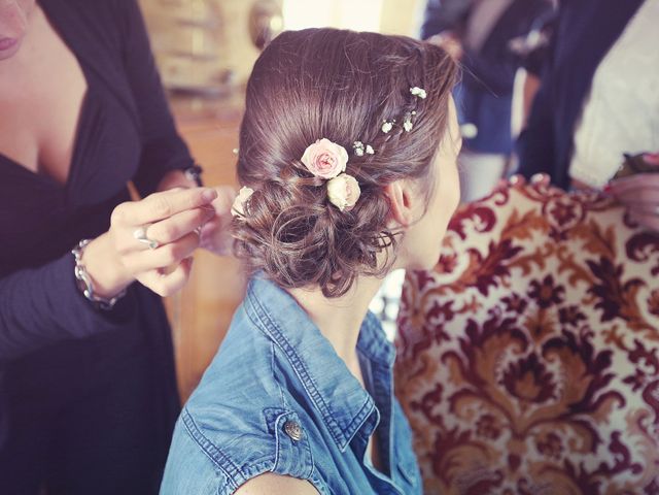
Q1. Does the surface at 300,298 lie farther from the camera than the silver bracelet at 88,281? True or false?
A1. True

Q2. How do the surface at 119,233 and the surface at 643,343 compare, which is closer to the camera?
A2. The surface at 119,233

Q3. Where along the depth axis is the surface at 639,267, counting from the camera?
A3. 86.4 centimeters

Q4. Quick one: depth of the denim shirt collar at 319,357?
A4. 76.9 centimeters

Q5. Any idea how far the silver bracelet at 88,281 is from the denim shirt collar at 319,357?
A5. 23.0 centimeters

